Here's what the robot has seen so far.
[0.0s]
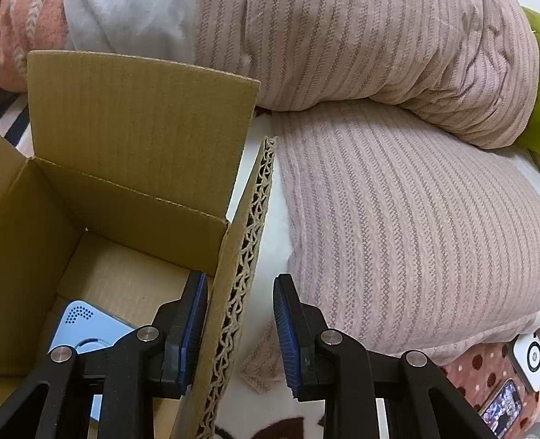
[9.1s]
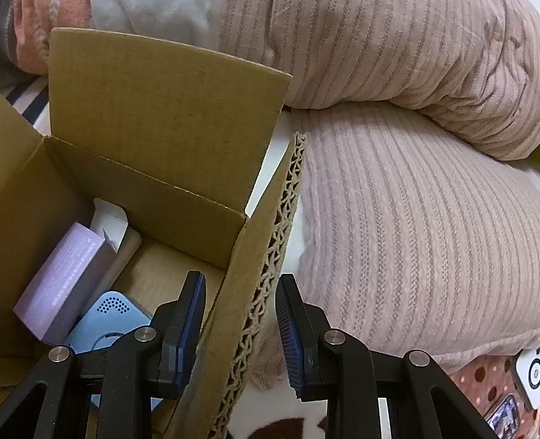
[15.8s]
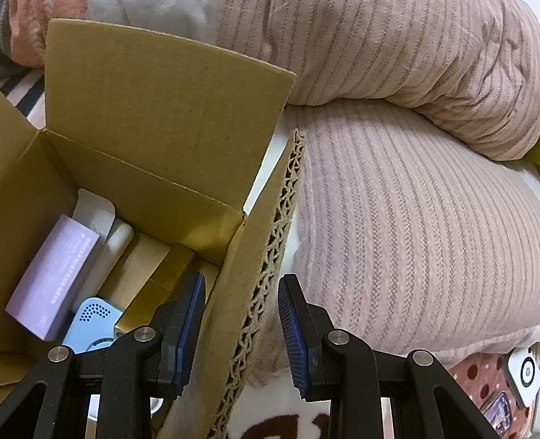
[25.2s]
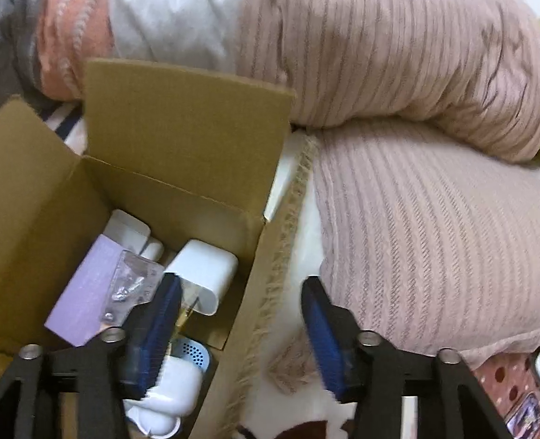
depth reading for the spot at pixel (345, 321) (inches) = 3.5
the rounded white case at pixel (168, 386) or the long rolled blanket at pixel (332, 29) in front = rounded white case
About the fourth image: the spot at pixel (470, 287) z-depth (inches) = 6.5
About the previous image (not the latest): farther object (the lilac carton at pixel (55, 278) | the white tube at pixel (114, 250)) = white tube
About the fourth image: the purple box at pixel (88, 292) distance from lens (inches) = 6.8
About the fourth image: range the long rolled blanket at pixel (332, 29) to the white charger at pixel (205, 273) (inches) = 8.5
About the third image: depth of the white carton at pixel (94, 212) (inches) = 7.3
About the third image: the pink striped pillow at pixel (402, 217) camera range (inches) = 7.6
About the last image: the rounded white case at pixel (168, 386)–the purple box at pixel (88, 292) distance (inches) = 3.4
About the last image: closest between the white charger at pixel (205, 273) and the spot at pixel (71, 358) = spot at pixel (71, 358)
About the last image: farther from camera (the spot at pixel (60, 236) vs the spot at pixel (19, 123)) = spot at pixel (60, 236)
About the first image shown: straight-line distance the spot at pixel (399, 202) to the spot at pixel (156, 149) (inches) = 6.7
